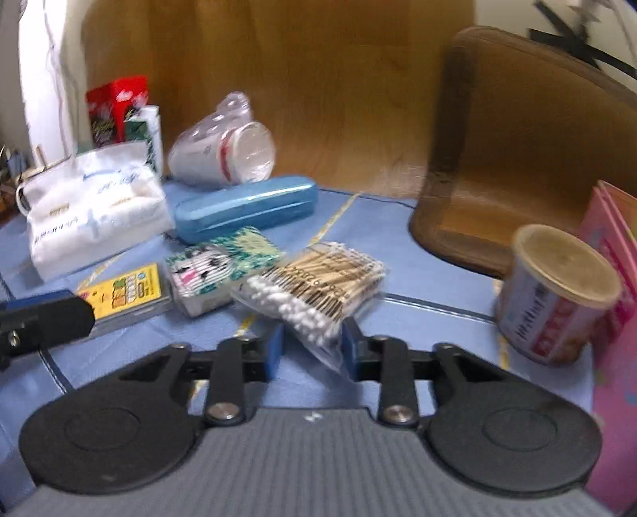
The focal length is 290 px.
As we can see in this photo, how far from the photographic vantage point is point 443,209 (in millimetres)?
281

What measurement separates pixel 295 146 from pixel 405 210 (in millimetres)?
207

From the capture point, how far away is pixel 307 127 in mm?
402

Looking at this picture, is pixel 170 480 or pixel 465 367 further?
pixel 465 367

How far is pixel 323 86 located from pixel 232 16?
19.6 centimetres

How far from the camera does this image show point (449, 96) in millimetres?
299

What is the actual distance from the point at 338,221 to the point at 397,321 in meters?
0.13

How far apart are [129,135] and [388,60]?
1.283 feet

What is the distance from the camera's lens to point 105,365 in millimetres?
129

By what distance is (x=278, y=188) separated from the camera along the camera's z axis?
0.26 m

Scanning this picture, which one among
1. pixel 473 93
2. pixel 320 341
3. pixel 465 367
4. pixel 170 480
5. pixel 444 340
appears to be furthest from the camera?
pixel 473 93

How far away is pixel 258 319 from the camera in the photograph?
6.55 inches

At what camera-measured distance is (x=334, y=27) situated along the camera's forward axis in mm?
309

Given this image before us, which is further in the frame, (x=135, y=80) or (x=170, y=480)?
(x=135, y=80)

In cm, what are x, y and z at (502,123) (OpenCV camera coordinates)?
(22.4, -15.4, 27.1)

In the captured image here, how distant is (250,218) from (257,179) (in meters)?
0.13

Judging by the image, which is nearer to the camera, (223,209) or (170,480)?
(170,480)

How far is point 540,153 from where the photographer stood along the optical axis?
259 millimetres

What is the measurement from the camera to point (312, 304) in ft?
0.41

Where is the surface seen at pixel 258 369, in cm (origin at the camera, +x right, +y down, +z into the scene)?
(-1.6, 3.5, 8.3)

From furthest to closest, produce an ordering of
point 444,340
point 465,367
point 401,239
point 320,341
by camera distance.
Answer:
1. point 401,239
2. point 444,340
3. point 320,341
4. point 465,367

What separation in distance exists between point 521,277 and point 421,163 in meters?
0.26

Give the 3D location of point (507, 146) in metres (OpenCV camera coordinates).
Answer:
(0.231, -0.128, 0.278)
